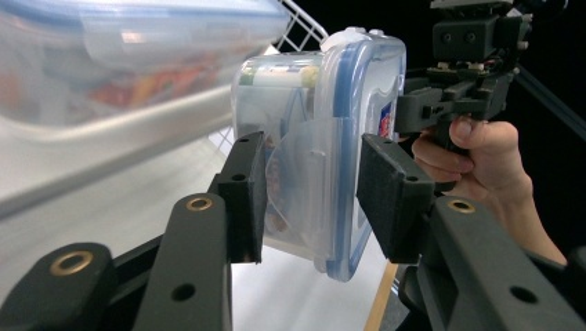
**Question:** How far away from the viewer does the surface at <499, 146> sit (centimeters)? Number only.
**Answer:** 22.5

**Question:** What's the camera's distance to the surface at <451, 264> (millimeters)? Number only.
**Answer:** 62

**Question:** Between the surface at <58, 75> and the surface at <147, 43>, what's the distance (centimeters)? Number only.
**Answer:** 3.6

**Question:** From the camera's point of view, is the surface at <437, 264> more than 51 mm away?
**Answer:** Yes

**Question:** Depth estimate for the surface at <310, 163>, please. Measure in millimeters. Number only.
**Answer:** 121

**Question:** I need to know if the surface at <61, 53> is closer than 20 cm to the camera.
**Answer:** Yes

